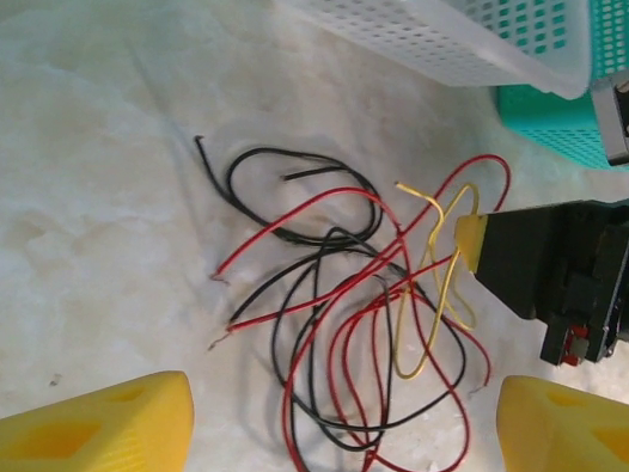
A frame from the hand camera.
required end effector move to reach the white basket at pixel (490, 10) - 124 millimeters to the right / 63 millimeters up / 370 millimeters forward
